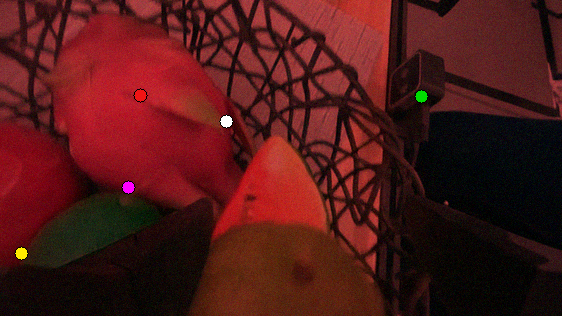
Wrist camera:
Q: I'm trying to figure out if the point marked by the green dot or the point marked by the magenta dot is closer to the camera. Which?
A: point marked by the magenta dot
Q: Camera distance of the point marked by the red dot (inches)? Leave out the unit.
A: 5.1
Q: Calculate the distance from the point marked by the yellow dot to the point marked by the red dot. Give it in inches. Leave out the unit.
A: 3.7
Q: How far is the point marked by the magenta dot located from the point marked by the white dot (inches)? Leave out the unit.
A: 2.5
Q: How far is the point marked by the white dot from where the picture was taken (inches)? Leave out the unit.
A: 6.6
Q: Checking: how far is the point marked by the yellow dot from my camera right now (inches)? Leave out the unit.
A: 5.3
